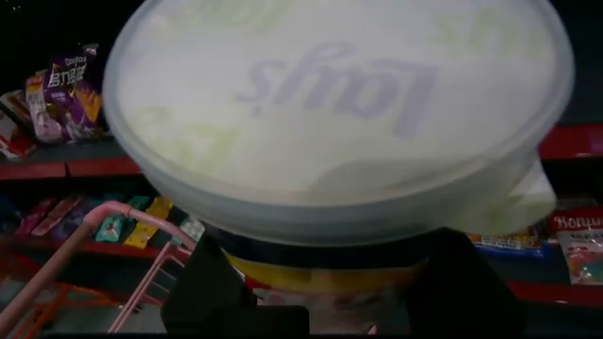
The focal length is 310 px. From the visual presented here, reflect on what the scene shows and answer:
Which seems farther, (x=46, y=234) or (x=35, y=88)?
(x=46, y=234)

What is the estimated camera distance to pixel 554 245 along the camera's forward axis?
2.140ft

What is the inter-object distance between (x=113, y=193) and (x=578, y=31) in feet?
4.802

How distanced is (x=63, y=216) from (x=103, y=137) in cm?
76.4

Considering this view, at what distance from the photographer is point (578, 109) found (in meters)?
0.369

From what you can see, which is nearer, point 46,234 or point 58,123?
point 58,123

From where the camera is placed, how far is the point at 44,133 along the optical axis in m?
0.808

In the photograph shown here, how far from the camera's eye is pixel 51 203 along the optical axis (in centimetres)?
131.7

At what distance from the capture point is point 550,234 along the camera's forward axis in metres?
0.660

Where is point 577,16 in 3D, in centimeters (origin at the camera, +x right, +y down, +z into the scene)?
(45.8, -27.1, 51.3)

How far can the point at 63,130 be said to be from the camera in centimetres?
78.5

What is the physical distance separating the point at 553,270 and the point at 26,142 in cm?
136.5

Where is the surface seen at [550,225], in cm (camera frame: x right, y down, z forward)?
(53.4, 10.4, 66.2)

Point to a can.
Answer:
(339,104)

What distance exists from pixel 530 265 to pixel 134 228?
1149 millimetres

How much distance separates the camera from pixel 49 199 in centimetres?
133.9

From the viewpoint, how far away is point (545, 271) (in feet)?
2.071
